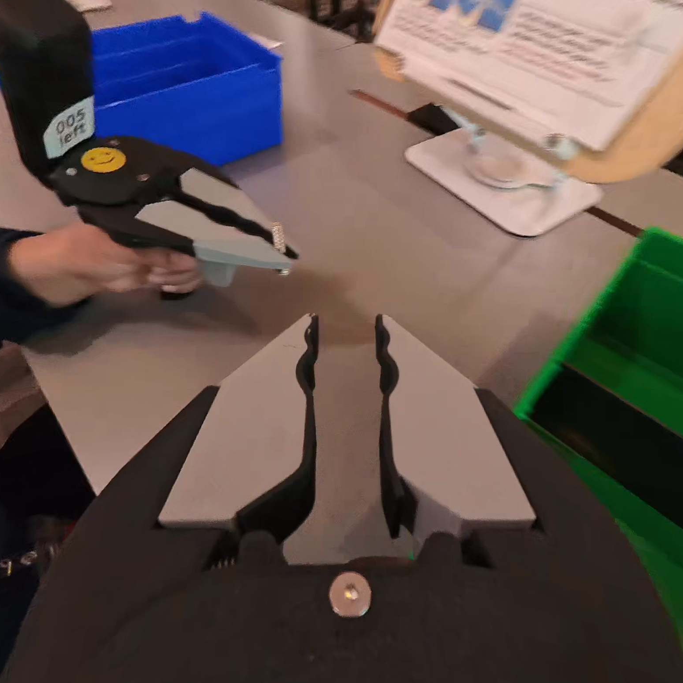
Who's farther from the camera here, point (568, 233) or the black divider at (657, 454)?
point (568, 233)
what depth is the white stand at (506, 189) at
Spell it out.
forty-six centimetres
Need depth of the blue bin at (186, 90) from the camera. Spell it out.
forty centimetres
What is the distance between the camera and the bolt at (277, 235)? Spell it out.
twenty-four centimetres
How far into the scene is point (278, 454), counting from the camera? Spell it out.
seven centimetres
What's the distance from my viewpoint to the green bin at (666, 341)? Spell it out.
thirty centimetres
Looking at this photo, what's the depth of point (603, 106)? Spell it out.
twenty-nine centimetres
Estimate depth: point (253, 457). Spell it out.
seven centimetres
